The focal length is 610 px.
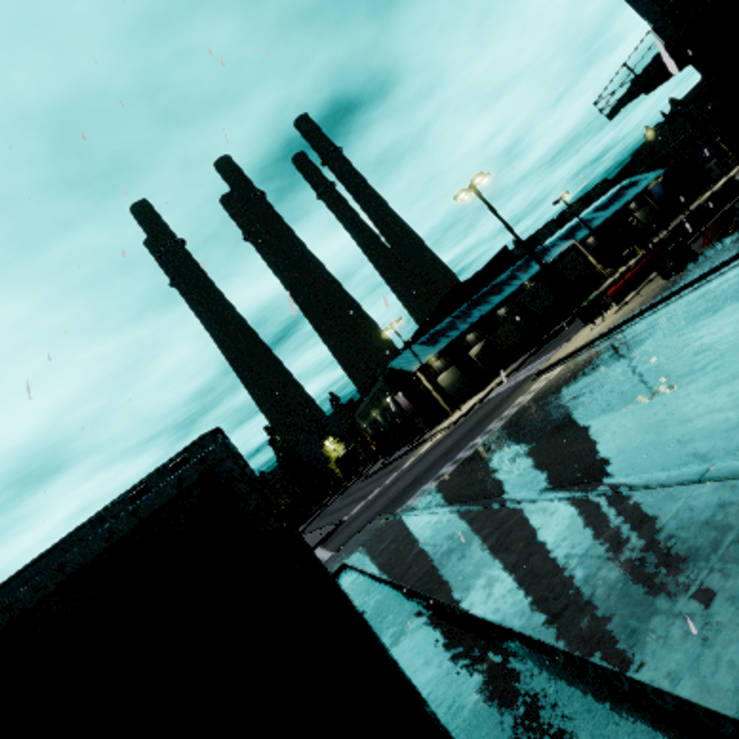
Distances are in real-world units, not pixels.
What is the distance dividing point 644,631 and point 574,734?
1.31 metres

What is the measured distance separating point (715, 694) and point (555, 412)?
16.4 m

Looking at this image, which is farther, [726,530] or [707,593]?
[726,530]

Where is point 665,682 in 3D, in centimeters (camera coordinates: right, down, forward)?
(230, 236, 494)

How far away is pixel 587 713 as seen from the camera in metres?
6.32

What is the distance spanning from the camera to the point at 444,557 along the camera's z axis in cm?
1373

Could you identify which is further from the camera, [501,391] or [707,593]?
[501,391]

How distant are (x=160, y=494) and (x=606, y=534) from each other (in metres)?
6.04

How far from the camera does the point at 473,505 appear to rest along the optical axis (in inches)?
625

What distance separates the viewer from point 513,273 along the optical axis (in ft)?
219

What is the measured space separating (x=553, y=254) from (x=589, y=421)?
174ft

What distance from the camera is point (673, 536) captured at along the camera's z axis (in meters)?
6.69

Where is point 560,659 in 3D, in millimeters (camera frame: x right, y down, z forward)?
(2079, 3035, 6908)

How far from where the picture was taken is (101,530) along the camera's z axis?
4147 millimetres

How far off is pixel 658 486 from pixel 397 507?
2336 cm

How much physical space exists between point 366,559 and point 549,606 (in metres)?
14.8

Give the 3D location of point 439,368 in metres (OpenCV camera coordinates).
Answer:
(7.62, -0.37, 64.85)

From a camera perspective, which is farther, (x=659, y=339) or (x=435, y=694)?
(x=659, y=339)

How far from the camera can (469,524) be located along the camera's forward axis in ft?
47.7

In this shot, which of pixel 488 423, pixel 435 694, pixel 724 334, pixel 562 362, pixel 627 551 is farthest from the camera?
pixel 488 423

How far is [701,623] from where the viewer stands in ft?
16.9

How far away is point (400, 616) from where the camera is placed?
14.5m

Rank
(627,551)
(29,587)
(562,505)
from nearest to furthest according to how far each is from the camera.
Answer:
1. (29,587)
2. (627,551)
3. (562,505)
